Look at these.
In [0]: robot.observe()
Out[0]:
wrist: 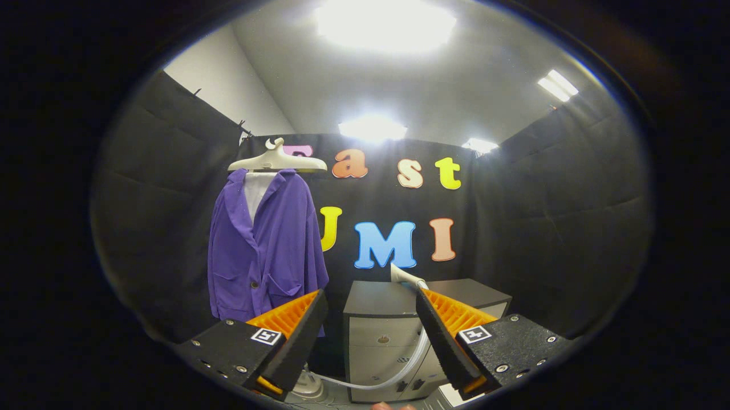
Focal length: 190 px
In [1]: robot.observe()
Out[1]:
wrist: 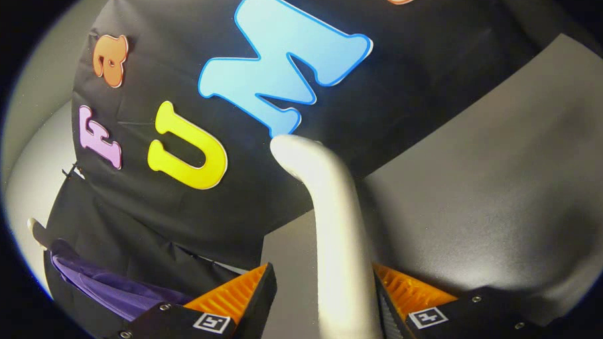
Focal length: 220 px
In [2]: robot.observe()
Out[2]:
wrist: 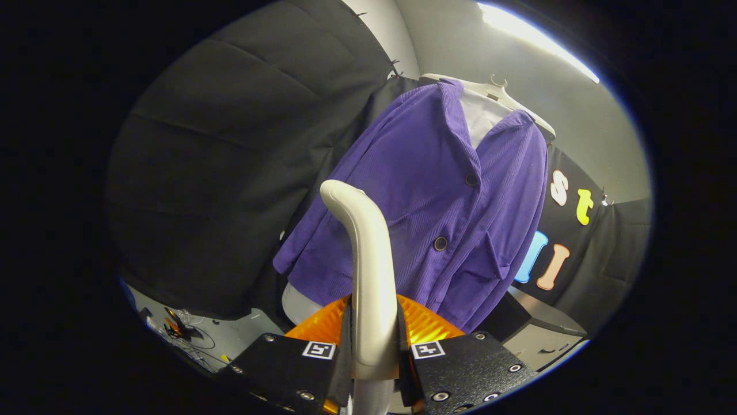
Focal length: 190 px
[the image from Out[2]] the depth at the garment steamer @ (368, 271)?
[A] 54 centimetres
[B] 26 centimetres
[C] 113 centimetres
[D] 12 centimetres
[D] 12 centimetres

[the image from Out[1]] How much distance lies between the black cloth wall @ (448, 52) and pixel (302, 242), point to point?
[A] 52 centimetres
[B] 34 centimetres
[A] 52 centimetres

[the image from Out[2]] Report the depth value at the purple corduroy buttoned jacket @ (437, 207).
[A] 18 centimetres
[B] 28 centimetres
[B] 28 centimetres

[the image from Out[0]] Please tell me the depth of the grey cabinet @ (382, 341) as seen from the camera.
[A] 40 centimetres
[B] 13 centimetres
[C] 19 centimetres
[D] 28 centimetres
[A] 40 centimetres

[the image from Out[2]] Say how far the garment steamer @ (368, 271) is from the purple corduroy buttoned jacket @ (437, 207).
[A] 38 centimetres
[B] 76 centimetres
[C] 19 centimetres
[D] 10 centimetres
[C] 19 centimetres

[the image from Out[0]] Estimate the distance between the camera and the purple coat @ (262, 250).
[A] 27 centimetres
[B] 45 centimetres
[B] 45 centimetres

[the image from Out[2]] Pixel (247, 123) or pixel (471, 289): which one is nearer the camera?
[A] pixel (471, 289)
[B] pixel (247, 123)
[A] pixel (471, 289)

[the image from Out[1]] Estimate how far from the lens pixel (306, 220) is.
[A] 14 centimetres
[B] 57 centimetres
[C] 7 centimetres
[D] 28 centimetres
[D] 28 centimetres

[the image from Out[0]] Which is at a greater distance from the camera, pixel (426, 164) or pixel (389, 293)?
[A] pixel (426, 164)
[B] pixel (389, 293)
[A] pixel (426, 164)

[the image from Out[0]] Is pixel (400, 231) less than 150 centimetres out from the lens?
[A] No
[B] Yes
[B] Yes

